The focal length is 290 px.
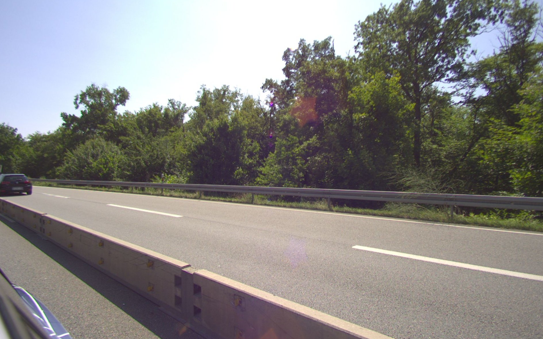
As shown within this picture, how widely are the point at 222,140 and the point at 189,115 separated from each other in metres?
27.3

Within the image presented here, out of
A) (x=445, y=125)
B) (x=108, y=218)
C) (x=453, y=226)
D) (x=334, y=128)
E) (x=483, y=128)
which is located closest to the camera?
(x=453, y=226)

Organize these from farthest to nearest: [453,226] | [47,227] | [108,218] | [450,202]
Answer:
[108,218]
[450,202]
[453,226]
[47,227]

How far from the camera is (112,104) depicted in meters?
57.1

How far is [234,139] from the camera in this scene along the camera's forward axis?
20.1 metres

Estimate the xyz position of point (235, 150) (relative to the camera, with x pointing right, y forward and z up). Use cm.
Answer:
(-250, 1998, 127)

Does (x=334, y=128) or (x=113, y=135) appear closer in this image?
(x=334, y=128)

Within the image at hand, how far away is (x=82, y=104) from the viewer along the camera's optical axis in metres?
54.9

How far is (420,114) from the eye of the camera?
77.6 feet

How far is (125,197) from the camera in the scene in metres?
17.8

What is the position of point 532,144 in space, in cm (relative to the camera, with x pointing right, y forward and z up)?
(996, 1109, 93)

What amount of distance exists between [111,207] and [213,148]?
29.9 ft

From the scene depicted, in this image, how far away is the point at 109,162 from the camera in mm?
31825

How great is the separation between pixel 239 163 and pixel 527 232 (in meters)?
15.9

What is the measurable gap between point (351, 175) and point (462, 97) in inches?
682

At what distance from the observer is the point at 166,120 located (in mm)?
43113

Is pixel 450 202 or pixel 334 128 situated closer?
pixel 450 202

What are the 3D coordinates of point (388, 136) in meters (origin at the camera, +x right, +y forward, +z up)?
(5.94, 14.60, 1.61)

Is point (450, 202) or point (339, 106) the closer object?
point (450, 202)

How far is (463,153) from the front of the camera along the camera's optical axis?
24.8 metres

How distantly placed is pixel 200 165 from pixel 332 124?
31.7ft

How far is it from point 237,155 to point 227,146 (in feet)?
4.74

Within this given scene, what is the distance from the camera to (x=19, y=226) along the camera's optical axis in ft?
26.3
